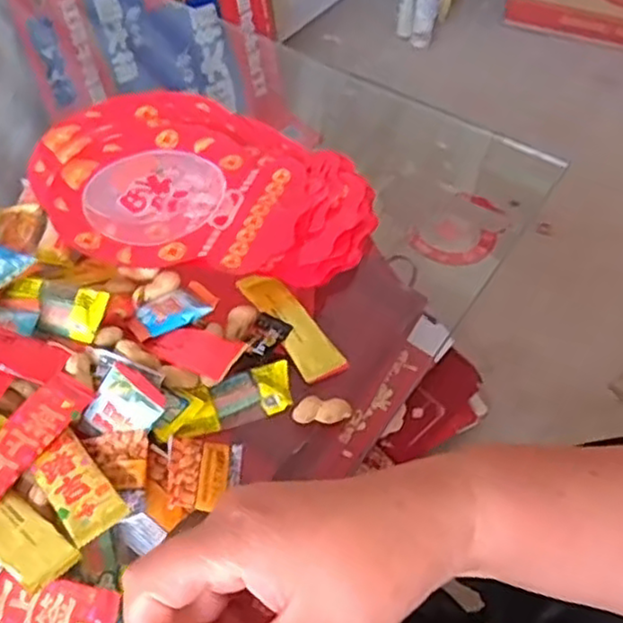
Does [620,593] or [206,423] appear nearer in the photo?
[620,593]

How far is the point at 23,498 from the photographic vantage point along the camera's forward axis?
38.4 centimetres

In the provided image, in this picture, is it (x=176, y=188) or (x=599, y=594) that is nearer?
(x=599, y=594)

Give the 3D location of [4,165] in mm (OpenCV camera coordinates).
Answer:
(-485, -225, 1100)

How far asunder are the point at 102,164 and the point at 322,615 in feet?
1.439

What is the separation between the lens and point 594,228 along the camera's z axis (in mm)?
1290

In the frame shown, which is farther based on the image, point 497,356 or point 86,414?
point 497,356

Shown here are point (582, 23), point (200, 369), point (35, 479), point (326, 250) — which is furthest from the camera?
point (582, 23)

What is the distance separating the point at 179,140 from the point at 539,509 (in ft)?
1.441

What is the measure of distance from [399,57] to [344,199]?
123.5 centimetres

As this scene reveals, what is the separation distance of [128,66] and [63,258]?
28.23 inches

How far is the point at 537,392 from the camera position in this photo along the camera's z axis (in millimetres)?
1067

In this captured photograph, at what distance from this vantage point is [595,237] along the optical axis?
1.272 meters

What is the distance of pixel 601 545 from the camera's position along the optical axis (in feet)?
0.927

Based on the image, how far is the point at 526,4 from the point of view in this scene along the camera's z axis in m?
1.700

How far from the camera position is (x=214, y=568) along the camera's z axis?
23.8 cm

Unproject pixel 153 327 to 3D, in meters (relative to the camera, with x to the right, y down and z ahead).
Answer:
(-0.110, 0.013, 0.477)

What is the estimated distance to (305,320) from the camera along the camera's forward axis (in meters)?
0.500

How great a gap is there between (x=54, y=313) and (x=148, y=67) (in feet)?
2.805

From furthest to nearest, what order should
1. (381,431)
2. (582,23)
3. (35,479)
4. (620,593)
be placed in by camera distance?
(582,23), (381,431), (35,479), (620,593)

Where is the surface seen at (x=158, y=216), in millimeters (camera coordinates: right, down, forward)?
(-120, -71, 544)

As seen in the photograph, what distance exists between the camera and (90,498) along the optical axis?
0.376 m

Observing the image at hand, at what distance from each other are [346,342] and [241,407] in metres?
0.575
